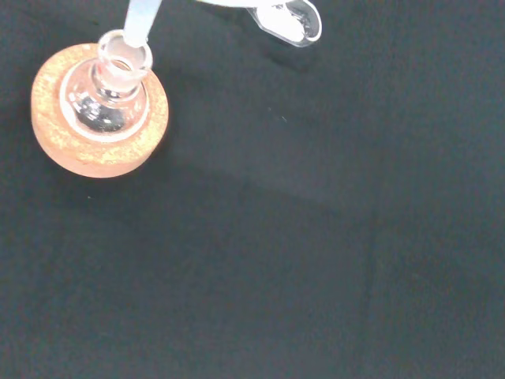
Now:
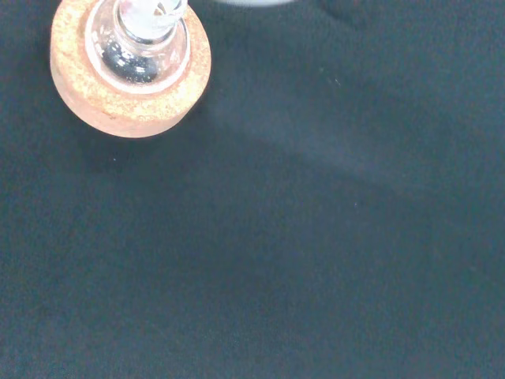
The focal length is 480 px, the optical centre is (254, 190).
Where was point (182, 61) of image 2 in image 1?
[143, 112]
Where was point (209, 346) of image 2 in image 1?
[176, 353]
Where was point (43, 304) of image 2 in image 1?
[30, 323]
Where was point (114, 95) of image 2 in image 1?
[86, 145]
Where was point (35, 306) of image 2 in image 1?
[24, 325]
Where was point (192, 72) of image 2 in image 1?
[151, 121]
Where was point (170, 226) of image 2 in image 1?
[139, 251]
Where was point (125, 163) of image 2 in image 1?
[98, 200]
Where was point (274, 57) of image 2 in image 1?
[226, 101]
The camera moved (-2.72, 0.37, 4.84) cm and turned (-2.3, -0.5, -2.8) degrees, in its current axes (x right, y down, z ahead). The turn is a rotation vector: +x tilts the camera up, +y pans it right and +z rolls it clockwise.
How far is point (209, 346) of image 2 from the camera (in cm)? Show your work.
Same point in image 1: (176, 353)
Lens distortion: small
Corrected for the turn = (176, 353) rotated by (2.3, 0.5, 2.8) degrees = (174, 328)
Shift in x = 174 − 209 = -35 px
Pixels from centre = 174 − 254 = -80 px
Depth = (focal length × move right − pixels from centre × move ahead) ÷ shift = (480 × (-2.72) − (-80) × 4.84) ÷ (-35) = (-1305.6 − (-387.2)) ÷ (-35) = -918.4 ÷ (-35) = 26.2 cm
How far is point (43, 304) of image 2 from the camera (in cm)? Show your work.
Same point in image 1: (30, 323)
Lens distortion: small
Corrected for the turn = (30, 323) rotated by (2.3, 0.5, 2.8) degrees = (32, 291)
Shift in y = 291 − 304 = -13 px
Pixels from centre = 291 − 190 = 101 px
Depth = (focal length × move down − pixels from centre × move ahead) ÷ shift = (480 × 0.37 − 101 × 4.84) ÷ (-13) = (177.6 − 488.84) ÷ (-13) = -311.24 ÷ (-13) = 23.9 cm
